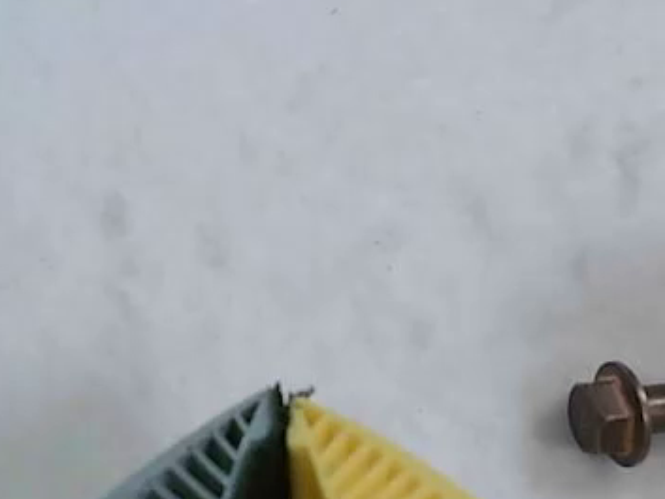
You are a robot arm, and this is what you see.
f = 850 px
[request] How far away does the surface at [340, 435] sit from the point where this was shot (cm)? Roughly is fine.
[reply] 12
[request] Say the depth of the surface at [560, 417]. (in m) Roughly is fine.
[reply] 0.19
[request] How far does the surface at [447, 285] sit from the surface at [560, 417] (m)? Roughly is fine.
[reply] 0.04
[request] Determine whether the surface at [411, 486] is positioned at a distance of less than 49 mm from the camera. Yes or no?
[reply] no
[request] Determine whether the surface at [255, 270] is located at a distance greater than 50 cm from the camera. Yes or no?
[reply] no
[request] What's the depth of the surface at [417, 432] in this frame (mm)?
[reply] 187
